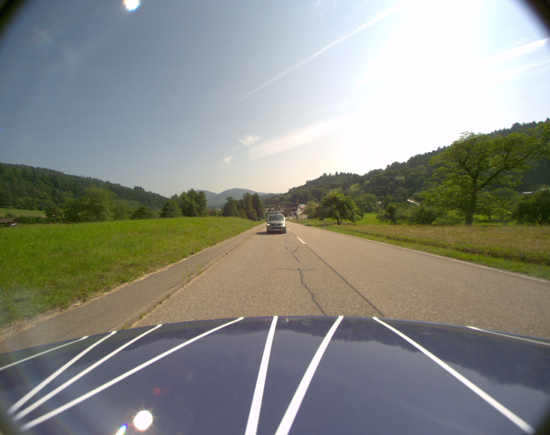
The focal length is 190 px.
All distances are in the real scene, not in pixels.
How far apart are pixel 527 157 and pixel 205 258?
29279mm

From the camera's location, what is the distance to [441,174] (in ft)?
75.6

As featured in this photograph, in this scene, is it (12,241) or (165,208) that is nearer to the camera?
(12,241)

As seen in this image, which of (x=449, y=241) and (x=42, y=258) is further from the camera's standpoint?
(x=449, y=241)

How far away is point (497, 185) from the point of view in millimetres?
20212

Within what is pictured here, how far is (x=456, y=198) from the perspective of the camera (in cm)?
2343

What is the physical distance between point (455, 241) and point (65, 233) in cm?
1767

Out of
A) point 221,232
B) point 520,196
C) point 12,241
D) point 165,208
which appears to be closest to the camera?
point 12,241

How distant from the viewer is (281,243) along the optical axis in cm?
1229

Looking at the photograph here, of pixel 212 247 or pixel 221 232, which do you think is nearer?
pixel 212 247

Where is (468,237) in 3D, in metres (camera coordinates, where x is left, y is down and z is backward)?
(-9.83, 0.89, -9.87)

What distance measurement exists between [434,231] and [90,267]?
17.8m

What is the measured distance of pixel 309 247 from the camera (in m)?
10.6

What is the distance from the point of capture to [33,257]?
16.4ft

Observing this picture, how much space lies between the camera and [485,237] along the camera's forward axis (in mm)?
9350

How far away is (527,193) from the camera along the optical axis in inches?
1613

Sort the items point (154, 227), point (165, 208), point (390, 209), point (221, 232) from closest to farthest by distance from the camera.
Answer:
1. point (154, 227)
2. point (221, 232)
3. point (390, 209)
4. point (165, 208)

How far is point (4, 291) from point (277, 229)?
16566 millimetres

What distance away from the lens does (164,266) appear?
21.0ft

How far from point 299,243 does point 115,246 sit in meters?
9.00

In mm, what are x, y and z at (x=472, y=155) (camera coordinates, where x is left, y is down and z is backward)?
(-19268, -6283, -18987)

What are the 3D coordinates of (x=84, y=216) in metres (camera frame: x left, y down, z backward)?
(71.98, -1.17, -72.50)

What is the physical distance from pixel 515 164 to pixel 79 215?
108993mm
